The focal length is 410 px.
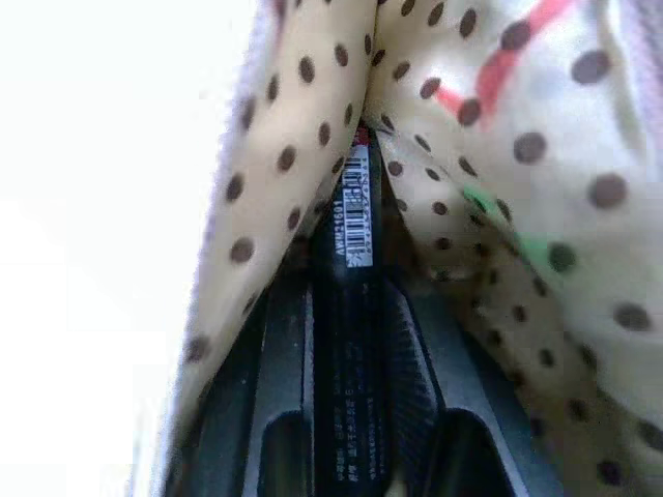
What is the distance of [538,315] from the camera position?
2.89 inches

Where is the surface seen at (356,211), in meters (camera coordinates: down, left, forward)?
(-0.008, -0.006, 0.086)

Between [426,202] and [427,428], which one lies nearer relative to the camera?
[427,428]

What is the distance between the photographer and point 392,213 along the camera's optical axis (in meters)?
0.10

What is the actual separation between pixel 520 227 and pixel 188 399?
5.7 centimetres

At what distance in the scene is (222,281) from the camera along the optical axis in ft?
0.20

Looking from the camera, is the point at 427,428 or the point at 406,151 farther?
the point at 406,151

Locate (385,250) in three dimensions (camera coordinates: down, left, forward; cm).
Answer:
(0.0, -1.3, 9.2)

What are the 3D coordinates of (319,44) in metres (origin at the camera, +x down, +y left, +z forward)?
(-0.032, 0.001, 0.063)

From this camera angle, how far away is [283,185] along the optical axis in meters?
0.07

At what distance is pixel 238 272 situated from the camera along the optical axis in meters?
0.06

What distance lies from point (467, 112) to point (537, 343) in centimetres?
4.3

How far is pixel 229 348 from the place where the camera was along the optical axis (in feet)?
0.22

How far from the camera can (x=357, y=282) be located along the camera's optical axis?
8.4 cm

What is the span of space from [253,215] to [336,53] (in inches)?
1.21

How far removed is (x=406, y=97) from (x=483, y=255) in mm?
38

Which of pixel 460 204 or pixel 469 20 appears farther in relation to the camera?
pixel 460 204

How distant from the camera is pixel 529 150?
5.6 cm

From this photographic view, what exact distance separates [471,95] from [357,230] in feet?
0.11

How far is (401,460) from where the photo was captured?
0.08 metres
